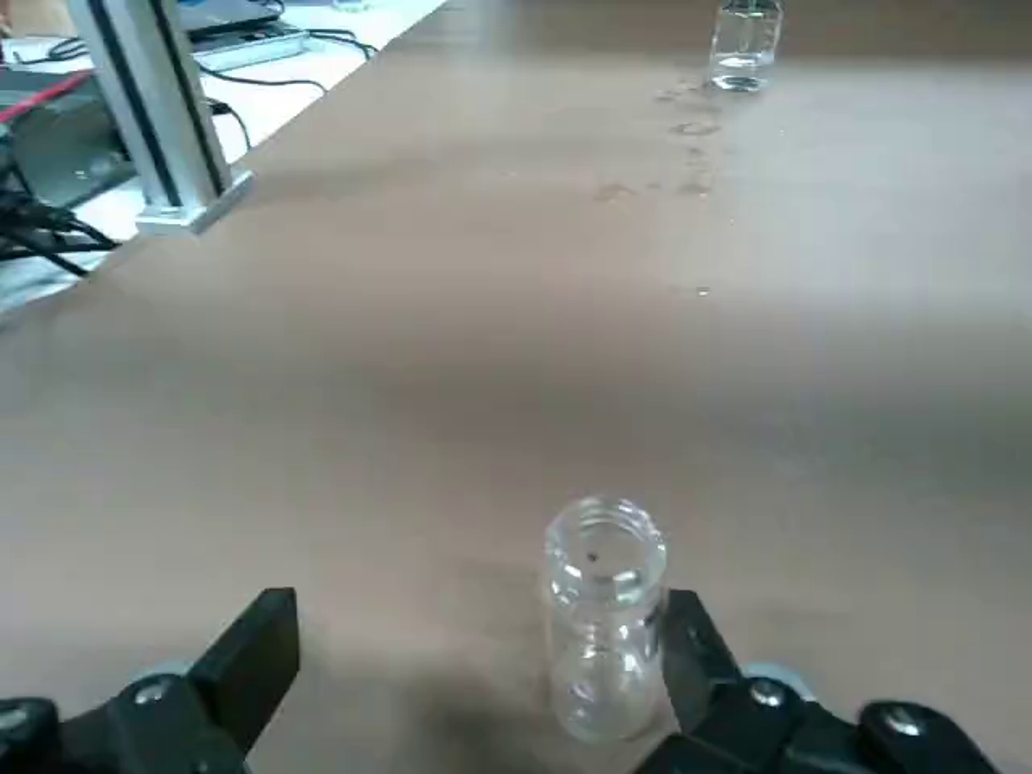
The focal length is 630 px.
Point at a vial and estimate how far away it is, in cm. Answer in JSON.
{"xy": [607, 621], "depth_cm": 14.8}
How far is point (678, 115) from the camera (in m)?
0.535
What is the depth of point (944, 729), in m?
0.088
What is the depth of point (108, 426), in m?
0.258
